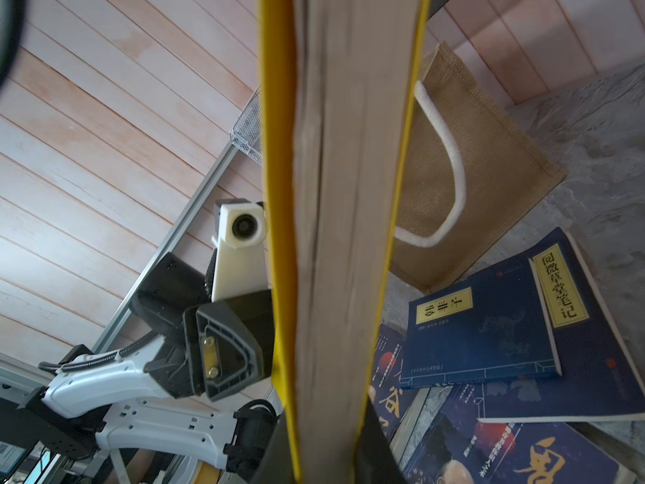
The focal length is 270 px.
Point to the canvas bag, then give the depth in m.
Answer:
[474, 167], 0.371 m

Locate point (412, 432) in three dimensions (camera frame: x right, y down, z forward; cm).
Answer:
(11.5, 22.6, 34.5)

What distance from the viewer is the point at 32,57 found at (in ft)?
1.95

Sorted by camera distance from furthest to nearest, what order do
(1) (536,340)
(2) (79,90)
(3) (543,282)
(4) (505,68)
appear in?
(2) (79,90), (4) (505,68), (3) (543,282), (1) (536,340)

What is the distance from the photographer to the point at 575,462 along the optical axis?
0.21 m

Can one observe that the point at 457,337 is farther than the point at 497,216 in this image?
No

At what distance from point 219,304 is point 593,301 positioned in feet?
1.09

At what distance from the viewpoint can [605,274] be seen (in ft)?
0.87

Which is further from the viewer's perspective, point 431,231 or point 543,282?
point 431,231

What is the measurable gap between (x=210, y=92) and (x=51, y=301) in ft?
1.95

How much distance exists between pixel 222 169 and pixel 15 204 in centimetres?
43.8

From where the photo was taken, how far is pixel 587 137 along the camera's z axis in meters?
0.36

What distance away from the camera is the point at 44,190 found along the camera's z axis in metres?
0.62

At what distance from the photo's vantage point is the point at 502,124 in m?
0.35

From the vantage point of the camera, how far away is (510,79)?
1.698 feet

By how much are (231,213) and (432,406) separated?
1.068ft

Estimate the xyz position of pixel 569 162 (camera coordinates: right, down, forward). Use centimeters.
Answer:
(34.2, -10.3, 36.3)

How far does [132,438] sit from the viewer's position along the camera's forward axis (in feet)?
1.35
